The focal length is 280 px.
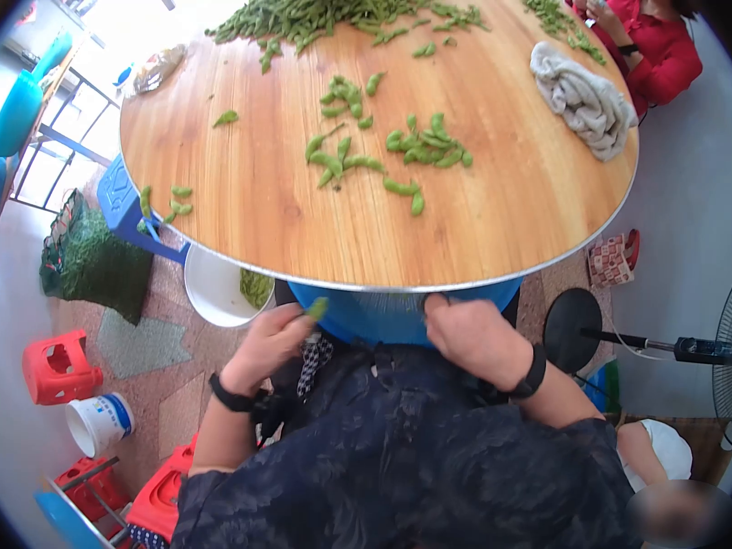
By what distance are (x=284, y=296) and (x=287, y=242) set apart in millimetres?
277

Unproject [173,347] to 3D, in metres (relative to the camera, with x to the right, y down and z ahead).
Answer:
(-0.890, 0.338, 1.040)

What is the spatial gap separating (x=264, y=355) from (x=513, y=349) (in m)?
0.270

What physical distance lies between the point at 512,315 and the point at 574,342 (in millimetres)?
335

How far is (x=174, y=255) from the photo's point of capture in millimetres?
892

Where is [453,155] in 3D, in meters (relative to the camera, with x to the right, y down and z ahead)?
(0.104, -0.139, 0.298)

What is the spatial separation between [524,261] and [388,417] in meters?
0.228

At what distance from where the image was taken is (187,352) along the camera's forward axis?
103.9cm

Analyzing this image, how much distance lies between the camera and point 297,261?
295 millimetres

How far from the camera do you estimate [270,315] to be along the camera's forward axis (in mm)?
321

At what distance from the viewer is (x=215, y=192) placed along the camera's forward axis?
11.87 inches

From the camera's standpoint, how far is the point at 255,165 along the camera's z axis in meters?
0.302

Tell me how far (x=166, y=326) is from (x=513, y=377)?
4.469 ft

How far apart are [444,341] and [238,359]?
232 mm

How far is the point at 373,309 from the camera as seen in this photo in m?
0.558

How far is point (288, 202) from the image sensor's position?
11.83 inches

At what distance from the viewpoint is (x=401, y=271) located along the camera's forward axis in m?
0.292

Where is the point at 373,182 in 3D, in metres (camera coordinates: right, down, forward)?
(0.009, -0.102, 0.300)
